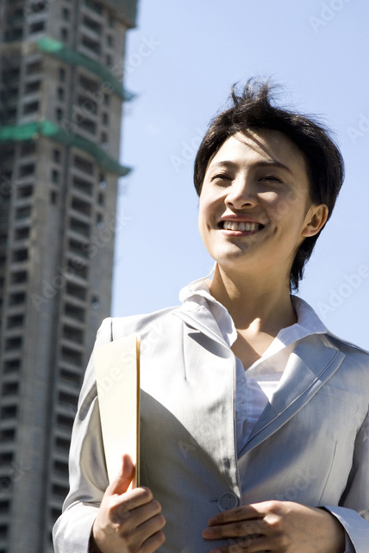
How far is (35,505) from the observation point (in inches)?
2403

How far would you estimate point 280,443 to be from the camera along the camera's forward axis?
2.22 metres

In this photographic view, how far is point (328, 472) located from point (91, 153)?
6834 cm

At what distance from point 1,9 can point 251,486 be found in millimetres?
73760

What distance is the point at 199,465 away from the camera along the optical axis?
7.33 feet

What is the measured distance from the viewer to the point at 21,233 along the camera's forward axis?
6721 cm

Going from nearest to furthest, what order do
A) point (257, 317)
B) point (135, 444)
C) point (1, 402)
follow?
point (135, 444)
point (257, 317)
point (1, 402)

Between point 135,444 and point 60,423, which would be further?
point 60,423

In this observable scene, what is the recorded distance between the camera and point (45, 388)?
63.8 metres

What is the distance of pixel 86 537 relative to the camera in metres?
2.19

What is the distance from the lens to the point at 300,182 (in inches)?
99.4

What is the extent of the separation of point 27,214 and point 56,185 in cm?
273

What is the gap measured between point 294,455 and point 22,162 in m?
67.6

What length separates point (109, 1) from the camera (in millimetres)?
72586

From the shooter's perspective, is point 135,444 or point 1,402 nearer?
point 135,444

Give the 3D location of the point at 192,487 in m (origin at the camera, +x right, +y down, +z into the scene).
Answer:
(0.02, 0.44, 2.22)

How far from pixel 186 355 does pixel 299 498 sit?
0.41 metres

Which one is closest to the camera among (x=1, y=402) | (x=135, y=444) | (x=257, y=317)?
(x=135, y=444)

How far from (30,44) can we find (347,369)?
231 feet

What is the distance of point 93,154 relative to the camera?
69.9m

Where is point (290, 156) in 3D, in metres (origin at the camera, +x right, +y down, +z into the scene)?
(0.25, -0.29, 2.52)

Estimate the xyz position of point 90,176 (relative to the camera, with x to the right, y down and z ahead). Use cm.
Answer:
(-622, -662, 6990)

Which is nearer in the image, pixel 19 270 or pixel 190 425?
pixel 190 425
